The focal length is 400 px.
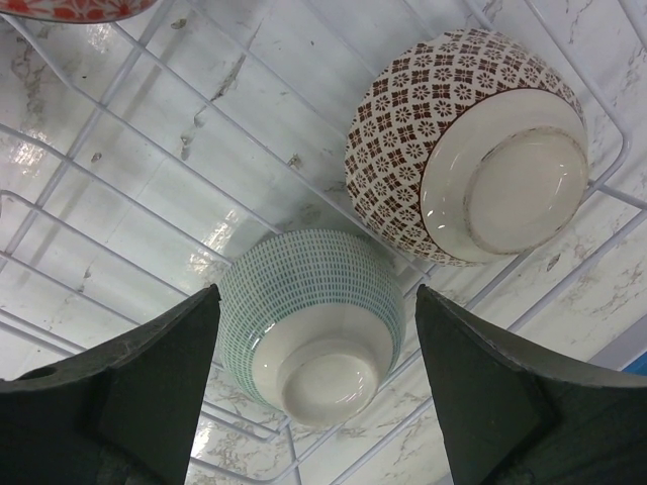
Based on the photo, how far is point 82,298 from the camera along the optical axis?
0.234 m

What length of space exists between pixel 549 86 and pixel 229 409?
27.5cm

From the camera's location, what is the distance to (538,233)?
0.531 feet

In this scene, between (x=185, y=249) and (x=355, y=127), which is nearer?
(x=355, y=127)

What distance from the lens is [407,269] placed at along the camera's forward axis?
25.7cm

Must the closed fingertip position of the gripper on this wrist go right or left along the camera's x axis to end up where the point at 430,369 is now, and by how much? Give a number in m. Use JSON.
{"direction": "right", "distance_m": 0.038}

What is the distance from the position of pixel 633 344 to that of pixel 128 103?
1.312 ft

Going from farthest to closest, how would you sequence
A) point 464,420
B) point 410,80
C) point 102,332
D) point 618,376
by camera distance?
point 102,332 → point 410,80 → point 464,420 → point 618,376

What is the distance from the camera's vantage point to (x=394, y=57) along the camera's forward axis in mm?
201

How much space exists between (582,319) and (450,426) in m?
0.248

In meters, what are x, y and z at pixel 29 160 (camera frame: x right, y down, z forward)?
(-0.147, -0.042, 0.198)

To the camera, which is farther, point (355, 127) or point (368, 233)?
point (368, 233)

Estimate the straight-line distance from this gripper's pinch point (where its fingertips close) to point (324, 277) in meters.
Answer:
0.039

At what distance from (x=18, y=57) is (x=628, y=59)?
31.1 centimetres

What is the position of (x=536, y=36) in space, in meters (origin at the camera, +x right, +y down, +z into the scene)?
(0.113, -0.109, 0.205)

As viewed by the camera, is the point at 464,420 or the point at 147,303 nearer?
the point at 464,420

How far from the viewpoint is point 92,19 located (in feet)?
0.339

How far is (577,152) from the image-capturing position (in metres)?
0.148

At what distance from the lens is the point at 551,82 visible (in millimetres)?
148

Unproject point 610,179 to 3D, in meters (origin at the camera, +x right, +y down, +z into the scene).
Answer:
(0.184, -0.041, 0.250)

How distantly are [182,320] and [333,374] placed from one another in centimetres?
8.9

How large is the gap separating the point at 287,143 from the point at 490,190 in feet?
0.355

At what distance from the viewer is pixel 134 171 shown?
0.207m

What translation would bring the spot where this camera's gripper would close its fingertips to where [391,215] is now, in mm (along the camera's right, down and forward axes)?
(34, -33, 30)

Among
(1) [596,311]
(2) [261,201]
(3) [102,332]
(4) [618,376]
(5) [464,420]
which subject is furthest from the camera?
(1) [596,311]

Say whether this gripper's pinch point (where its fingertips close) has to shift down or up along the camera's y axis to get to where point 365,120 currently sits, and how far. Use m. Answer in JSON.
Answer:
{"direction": "up", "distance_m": 0.077}

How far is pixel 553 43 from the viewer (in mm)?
208
